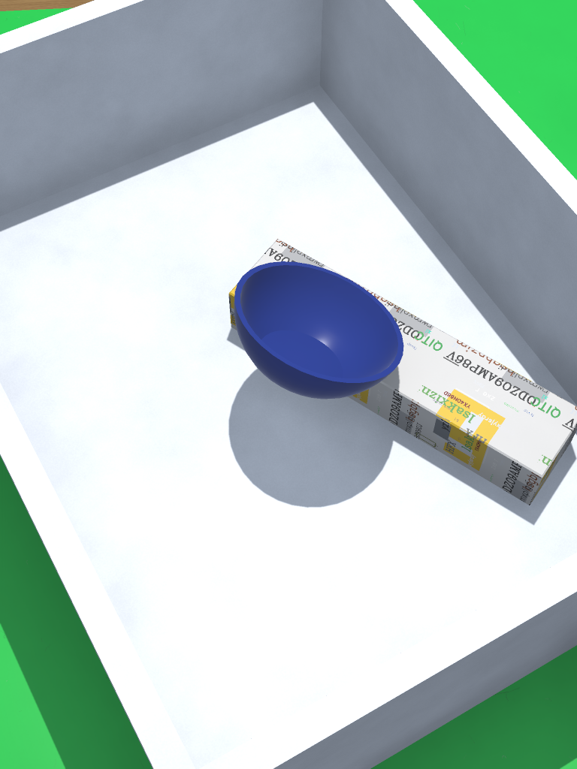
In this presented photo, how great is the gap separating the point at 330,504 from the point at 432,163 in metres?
0.208

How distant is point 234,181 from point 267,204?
2.8 centimetres

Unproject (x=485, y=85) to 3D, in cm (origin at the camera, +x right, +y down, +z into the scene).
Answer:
(10.1, -15.4, 57.4)

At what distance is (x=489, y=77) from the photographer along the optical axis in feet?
2.440

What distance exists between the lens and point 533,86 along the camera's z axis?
74.0cm

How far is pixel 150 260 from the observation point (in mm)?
662

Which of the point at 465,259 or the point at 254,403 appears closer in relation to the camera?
the point at 254,403

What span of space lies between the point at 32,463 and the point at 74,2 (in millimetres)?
1475

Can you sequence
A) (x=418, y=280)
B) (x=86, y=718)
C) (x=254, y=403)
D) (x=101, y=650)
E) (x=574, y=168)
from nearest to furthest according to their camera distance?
(x=101, y=650), (x=86, y=718), (x=254, y=403), (x=418, y=280), (x=574, y=168)

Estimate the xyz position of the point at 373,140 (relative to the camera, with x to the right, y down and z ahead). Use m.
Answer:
(0.053, -0.153, 0.698)

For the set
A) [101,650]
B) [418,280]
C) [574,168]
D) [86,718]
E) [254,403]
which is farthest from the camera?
[574,168]

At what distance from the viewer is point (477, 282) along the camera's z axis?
0.654 meters

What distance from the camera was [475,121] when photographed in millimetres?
576

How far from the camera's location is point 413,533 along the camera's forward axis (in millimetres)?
573

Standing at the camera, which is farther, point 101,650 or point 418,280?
point 418,280

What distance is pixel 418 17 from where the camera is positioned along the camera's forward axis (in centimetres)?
59.9

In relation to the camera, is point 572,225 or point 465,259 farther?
point 465,259

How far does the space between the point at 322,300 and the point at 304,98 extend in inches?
7.82

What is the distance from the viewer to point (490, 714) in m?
0.529

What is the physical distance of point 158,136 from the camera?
2.280ft

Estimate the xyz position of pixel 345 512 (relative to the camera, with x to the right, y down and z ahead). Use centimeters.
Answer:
(2.9, 6.6, 57.9)

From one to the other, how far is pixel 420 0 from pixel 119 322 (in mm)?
333

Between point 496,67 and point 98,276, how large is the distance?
12.10 inches
